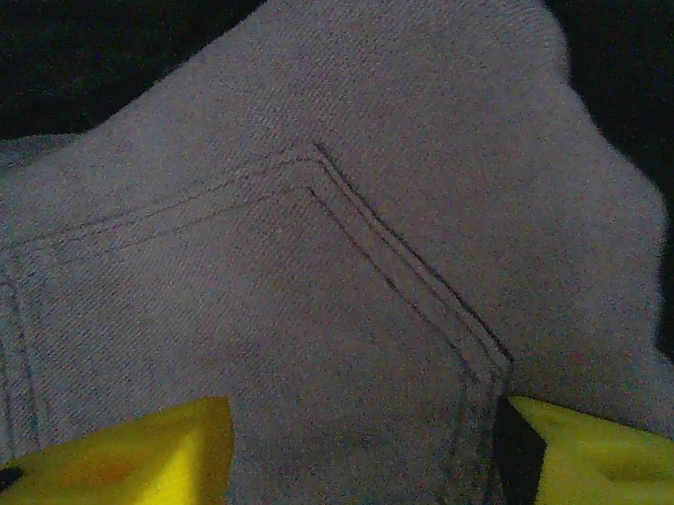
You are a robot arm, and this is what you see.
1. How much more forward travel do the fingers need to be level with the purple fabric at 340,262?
0.025 m
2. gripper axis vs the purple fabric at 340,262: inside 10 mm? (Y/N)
N
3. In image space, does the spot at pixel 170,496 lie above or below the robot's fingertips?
below
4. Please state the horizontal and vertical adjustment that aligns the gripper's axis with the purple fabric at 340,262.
0.006 m left, 0.024 m up
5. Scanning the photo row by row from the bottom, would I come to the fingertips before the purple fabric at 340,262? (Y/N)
Y
